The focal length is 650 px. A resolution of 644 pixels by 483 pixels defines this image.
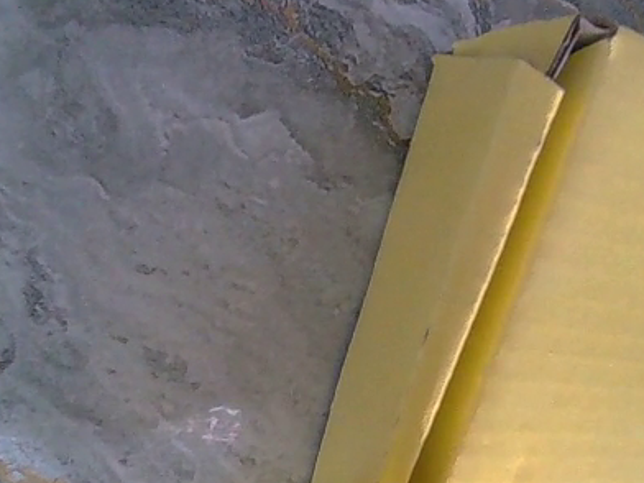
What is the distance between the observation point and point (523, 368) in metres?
0.085

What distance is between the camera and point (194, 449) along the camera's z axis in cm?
10.6

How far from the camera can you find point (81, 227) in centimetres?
9.0

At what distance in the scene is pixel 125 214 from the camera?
9.1 cm

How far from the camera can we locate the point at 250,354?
0.342 feet

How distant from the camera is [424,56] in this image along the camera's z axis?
99 mm

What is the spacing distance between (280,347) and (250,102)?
0.039 metres

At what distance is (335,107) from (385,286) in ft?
0.091

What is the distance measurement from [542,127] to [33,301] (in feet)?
0.234

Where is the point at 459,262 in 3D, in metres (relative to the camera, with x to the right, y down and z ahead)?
(0.017, 0.003, 0.079)

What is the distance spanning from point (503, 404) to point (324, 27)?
58mm

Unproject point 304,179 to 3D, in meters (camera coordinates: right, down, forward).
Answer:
(-0.002, -0.009, 0.098)

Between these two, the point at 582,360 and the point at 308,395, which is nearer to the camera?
the point at 582,360

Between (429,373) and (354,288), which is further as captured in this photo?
(354,288)

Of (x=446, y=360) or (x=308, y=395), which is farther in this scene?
(x=308, y=395)

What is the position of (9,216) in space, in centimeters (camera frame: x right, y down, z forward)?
(-4.1, -0.3, 8.7)

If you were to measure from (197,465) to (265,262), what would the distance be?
0.123 feet

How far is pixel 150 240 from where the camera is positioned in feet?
0.307

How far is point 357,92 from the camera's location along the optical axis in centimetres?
9.7

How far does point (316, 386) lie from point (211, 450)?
0.068ft

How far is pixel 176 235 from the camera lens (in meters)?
0.095
